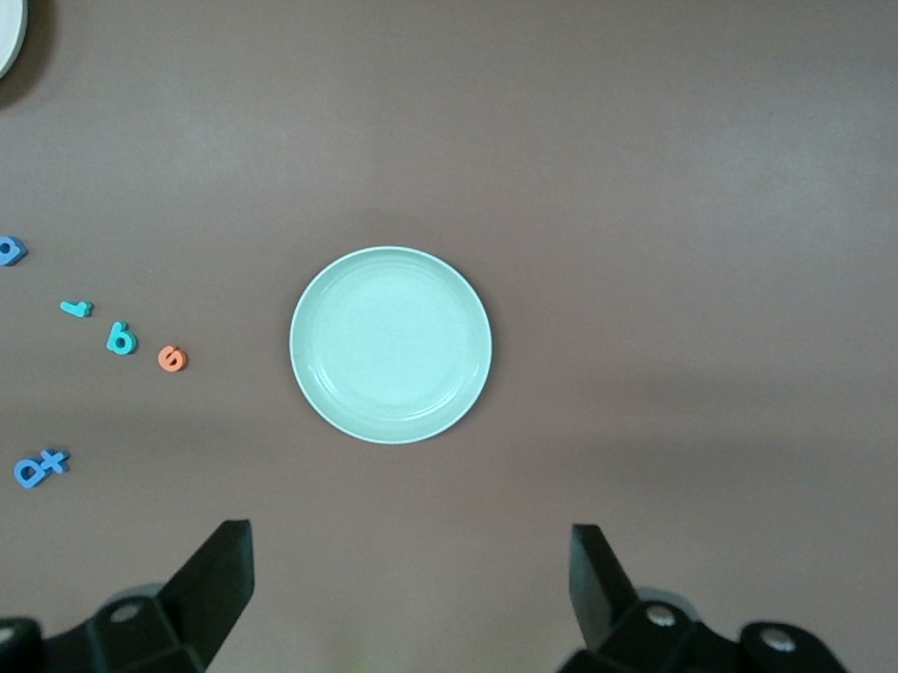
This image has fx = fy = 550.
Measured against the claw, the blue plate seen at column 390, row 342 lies left.
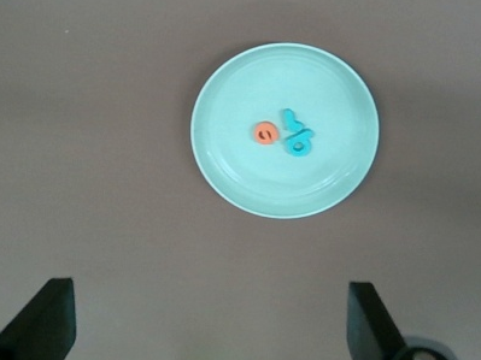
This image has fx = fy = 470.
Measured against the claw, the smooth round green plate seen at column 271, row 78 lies right.
